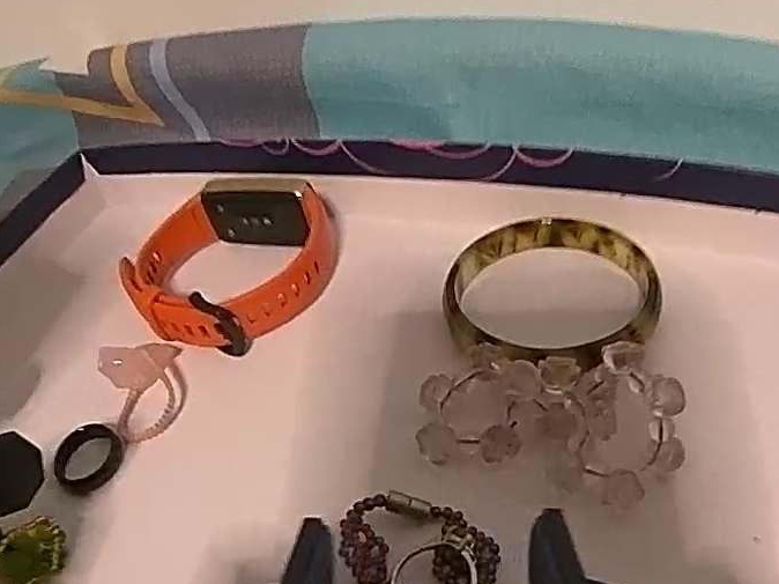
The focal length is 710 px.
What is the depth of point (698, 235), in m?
0.203
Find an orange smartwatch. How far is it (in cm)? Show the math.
Position in the image: (246, 212)
Edges: (153, 330), (318, 195)
Size in pixels = sqrt((318 - 153)**2 + (330 - 195)**2) = 213 px
True size ~ 6.7 cm
Depth = focal length * true size / size in pixels = 710 * 6.7 / 213 = 22.3 cm
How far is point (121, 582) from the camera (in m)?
0.158
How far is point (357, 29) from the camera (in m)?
0.278
